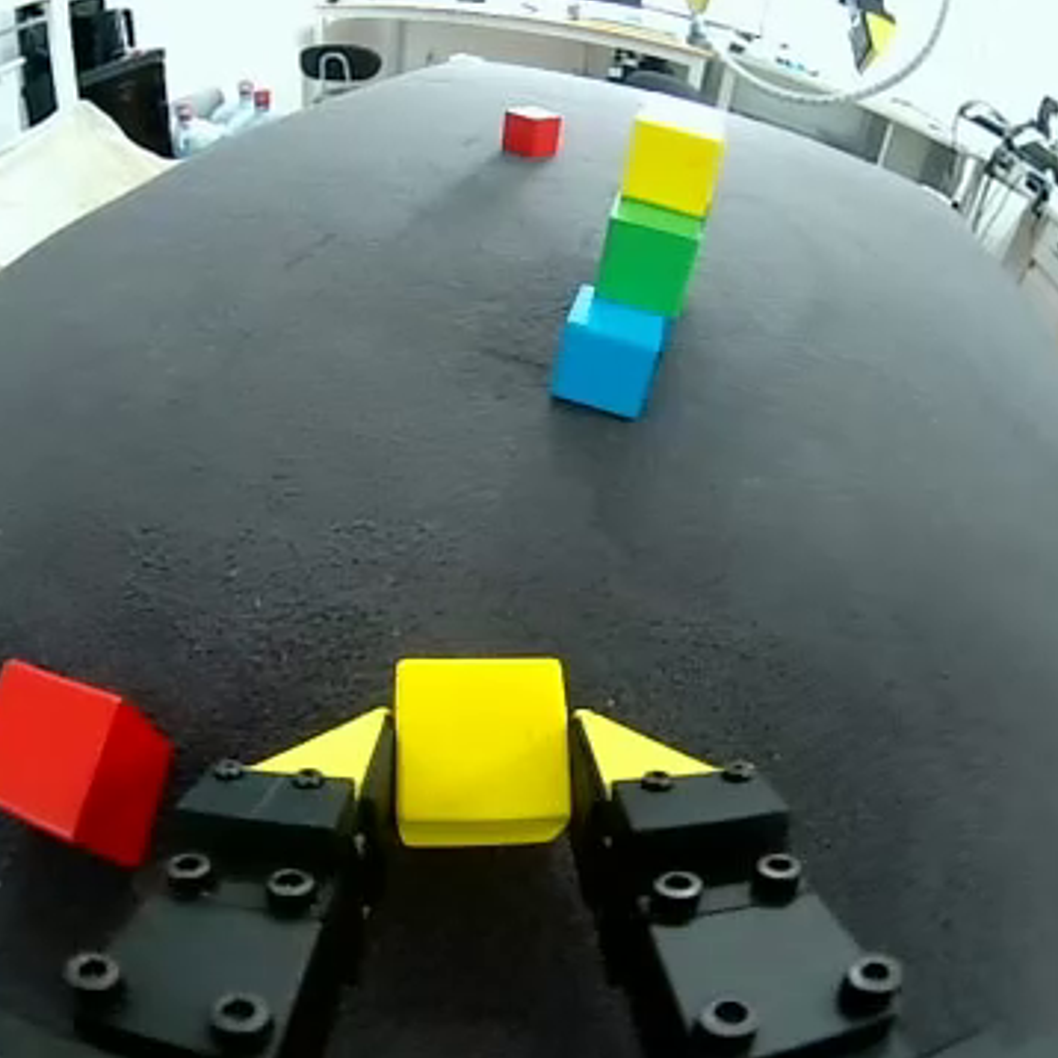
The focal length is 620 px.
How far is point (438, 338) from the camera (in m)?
0.231
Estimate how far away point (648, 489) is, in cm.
18.6
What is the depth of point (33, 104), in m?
1.091
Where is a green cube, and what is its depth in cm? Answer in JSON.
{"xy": [651, 246], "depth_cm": 18.3}
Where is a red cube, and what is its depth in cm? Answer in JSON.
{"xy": [69, 758], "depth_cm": 8.7}
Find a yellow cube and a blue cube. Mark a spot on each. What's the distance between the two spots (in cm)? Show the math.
Yellow cube: pixel (672, 172), depth ≈ 18.3 cm
Blue cube: pixel (613, 344), depth ≈ 18.9 cm
Gap across the image ≈ 6.4 cm
Depth gap = 18.9 − 18.3 = 0.6 cm
Straight-line distance = √(gap across the image² + depth gap²) = √(6.4² + 0.6²) = 6.4 cm
